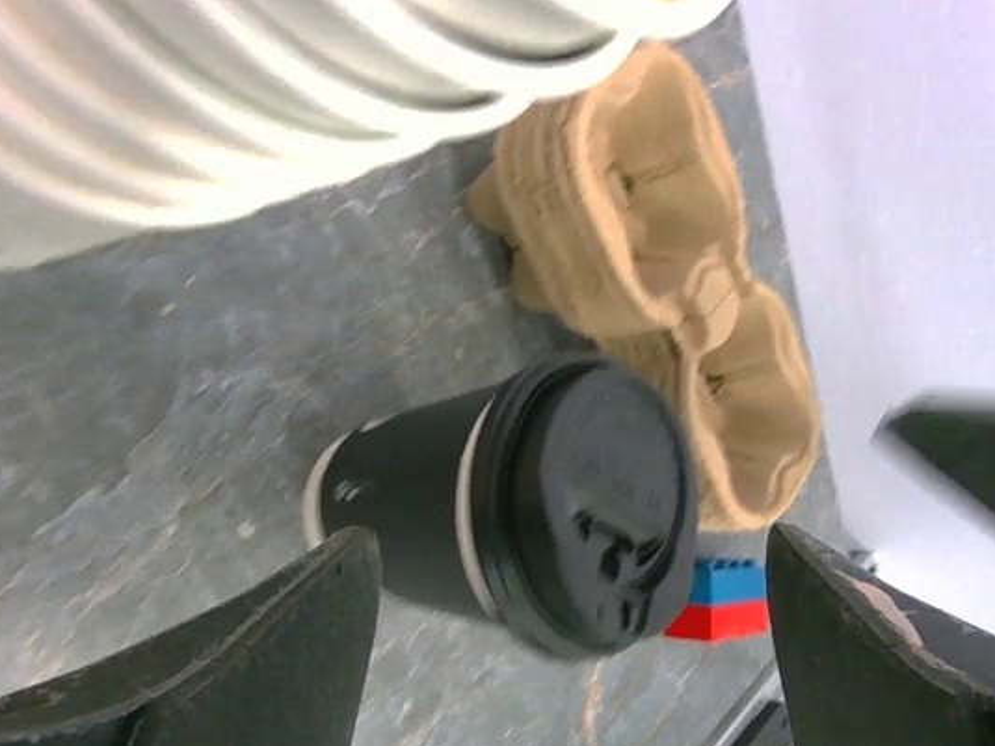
Distance from the claw tips to the cup at (519, 490) is estimated at six centimetres.
Distance from the claw tips to the black lid is estimated at seven centimetres.
